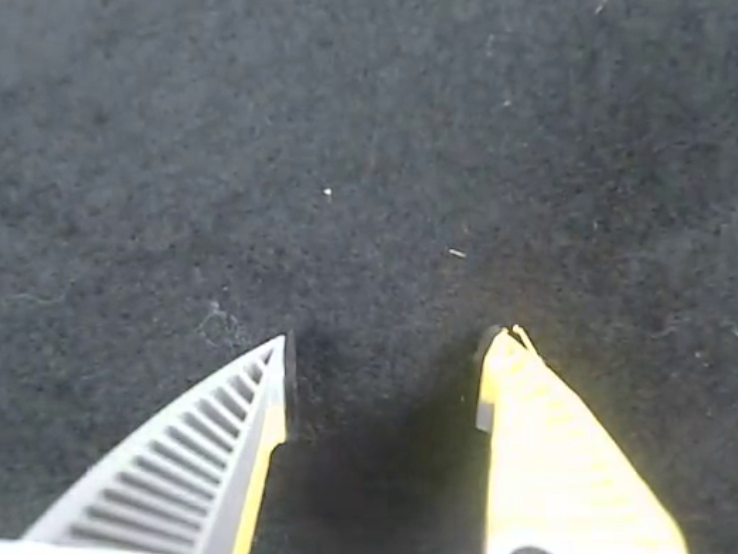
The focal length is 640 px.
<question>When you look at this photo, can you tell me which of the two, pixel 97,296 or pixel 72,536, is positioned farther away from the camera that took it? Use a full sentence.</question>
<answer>Of pixel 97,296 and pixel 72,536, the one farther from the camera is pixel 97,296.</answer>
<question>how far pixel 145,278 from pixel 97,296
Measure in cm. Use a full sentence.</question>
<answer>Measured in 3D, the distance from pixel 145,278 to pixel 97,296 is 1 centimeter.</answer>
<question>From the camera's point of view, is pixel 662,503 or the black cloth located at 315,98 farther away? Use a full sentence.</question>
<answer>Given the black cloth located at 315,98 and pixel 662,503, the farther one from the lens is pixel 662,503.</answer>
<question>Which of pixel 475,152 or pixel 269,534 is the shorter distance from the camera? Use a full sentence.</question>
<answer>Out of pixel 475,152 and pixel 269,534, closest to the camera is pixel 475,152.</answer>
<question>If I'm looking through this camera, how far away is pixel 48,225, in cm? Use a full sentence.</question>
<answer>In this image, the depth of pixel 48,225 is roughly 11 centimeters.</answer>
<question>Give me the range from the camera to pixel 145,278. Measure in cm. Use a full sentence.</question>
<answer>From the look of it, pixel 145,278 is 12 centimeters from the camera.</answer>
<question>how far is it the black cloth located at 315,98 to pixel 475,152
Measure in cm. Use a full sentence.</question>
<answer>As the crow flies, the black cloth located at 315,98 to pixel 475,152 is 3 centimeters.</answer>
